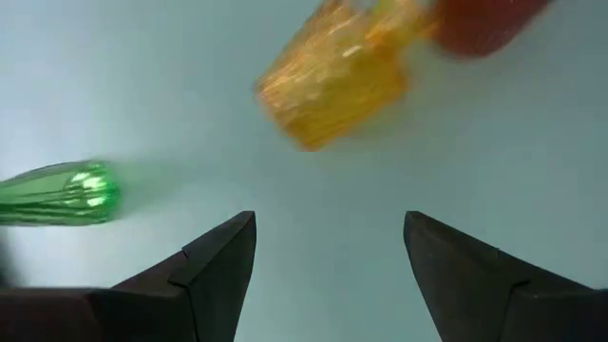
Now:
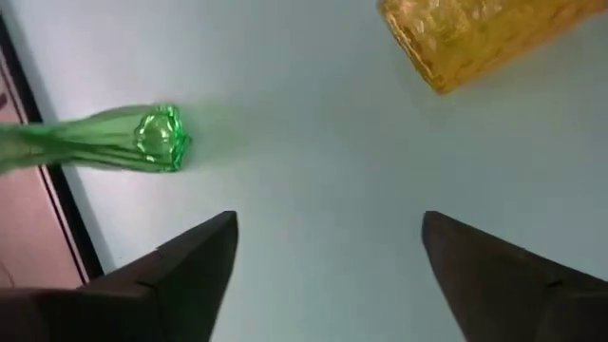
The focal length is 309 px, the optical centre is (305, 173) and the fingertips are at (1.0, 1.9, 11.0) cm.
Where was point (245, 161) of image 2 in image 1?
[171, 209]
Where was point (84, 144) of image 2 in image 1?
[5, 205]
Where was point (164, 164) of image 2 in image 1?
[93, 217]
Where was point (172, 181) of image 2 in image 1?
[103, 232]
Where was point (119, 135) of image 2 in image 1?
[44, 193]
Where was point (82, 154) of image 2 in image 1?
[2, 214]
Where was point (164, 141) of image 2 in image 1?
[95, 194]
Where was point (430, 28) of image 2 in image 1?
[288, 106]
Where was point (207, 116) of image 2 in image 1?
[133, 171]
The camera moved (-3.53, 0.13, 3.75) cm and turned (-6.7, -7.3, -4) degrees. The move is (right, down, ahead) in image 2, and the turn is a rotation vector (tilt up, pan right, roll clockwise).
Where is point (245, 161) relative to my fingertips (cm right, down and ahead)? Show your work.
Match in image 1: (171, 209)
Lens distortion: small
Corrected for the turn = (171, 209) rotated by (6.7, 7.3, 4) degrees = (215, 164)
Disparity in x = 215 − 245 = -30 px
Pixels from centre = 215 − 305 = -90 px
Depth = (focal length × move right − pixels from centre × move ahead) / disparity = (309 × (-3.53) − (-90) × 3.75) / (-30) = (-1090.77 − (-337.5)) / (-30) = -753.27 / (-30) = 25.1 cm
Right of the camera = (x − centre x) × depth / focal length = (245 − 305) × 25.1 / 309 = -4.9 cm
Down from the camera = (y − centre y) × depth / focal length = (161 − 173) × 25.1 / 309 = -1.0 cm
From the fingertips = (right, down, depth) − fingertips = (-4.9, -1.0, 25.1) − (1.0, 1.9, 11.0) = (-5.9, -2.9, 14.1) cm
Would closing now pinch that exact spot? no
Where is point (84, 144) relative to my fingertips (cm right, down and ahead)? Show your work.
Match in image 1: (5, 205)
Lens distortion: small, but the point shifts too little to triangulate reliably
Depth by eye ≈ 20.7 cm
Right of the camera ≈ -15.1 cm
Down from the camera ≈ -1.9 cm
From the fingertips = (right, down, depth) − fingertips = (-15.1, -1.9, 20.7) − (1.0, 1.9, 11.0) = (-16.1, -3.8, 9.7) cm
Would closing now pinch that exact spot? no
